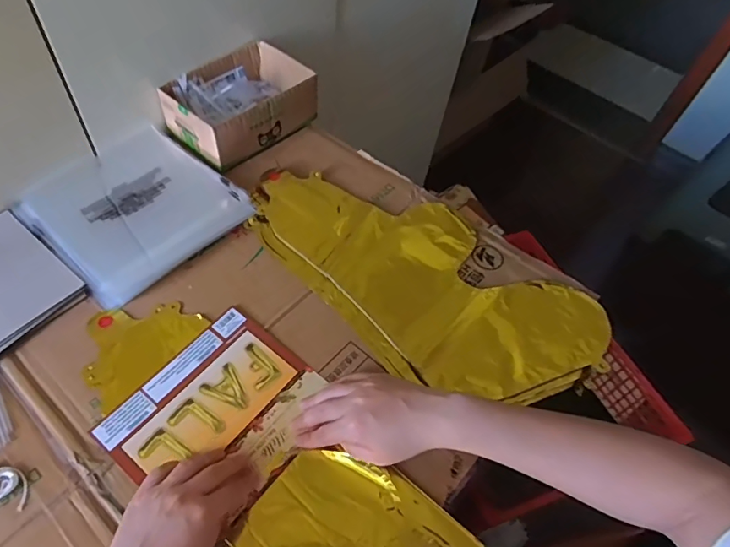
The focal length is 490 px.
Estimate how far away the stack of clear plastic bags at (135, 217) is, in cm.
60.6
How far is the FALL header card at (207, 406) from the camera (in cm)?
48.0
